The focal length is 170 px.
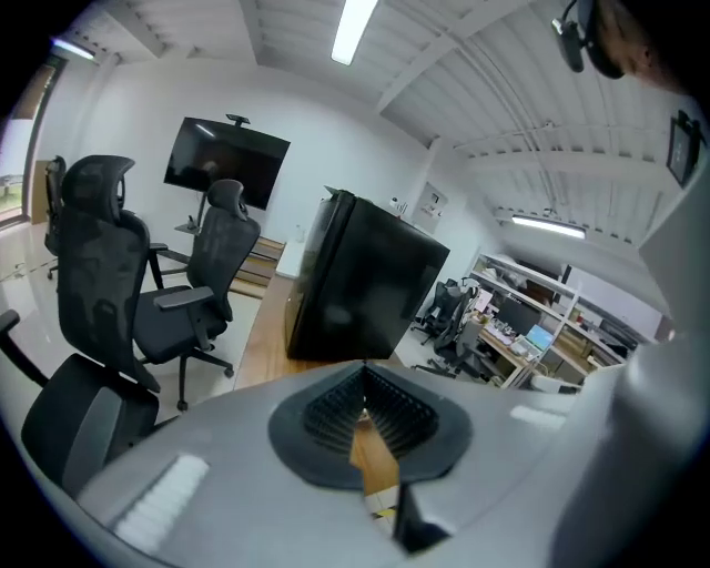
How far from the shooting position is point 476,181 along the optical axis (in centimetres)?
225.3

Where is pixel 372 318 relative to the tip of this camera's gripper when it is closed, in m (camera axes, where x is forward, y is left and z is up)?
(0.380, -0.034, -0.058)

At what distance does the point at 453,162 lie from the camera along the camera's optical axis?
1.957 meters

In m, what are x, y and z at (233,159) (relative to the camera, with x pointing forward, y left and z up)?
(1.128, 1.154, 1.137)

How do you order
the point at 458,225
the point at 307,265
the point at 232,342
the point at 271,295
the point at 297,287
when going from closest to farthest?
the point at 307,265 → the point at 297,287 → the point at 271,295 → the point at 232,342 → the point at 458,225

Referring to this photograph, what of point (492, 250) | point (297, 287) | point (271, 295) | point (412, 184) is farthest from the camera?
point (492, 250)

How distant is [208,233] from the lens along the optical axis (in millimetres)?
740

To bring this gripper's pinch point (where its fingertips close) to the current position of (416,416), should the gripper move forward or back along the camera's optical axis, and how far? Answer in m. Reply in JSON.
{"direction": "back", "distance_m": 0.046}

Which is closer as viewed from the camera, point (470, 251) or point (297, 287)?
point (297, 287)

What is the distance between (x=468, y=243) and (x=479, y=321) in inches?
57.99

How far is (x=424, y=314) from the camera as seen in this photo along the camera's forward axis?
2856 mm

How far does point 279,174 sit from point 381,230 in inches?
72.37

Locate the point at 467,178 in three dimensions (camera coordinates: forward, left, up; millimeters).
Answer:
(2138, -1743, 1655)

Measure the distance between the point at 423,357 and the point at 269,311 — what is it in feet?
6.864

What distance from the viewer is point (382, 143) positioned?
5.708ft

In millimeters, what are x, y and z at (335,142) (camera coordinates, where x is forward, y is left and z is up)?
(1596, 260, 1607)

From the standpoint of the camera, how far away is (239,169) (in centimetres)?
118.5

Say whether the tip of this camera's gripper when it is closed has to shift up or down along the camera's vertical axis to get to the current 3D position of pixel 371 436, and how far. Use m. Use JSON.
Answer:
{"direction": "down", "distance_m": 0.329}

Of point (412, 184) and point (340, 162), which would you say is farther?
point (412, 184)

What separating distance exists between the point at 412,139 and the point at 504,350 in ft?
9.526

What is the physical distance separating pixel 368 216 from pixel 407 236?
11.8cm

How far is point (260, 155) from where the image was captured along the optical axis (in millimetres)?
1201

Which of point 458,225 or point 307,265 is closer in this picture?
point 307,265

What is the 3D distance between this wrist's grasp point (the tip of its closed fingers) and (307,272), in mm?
350

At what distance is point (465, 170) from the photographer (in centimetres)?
207.1

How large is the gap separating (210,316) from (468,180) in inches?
136.14

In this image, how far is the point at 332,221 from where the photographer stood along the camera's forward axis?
0.351 metres
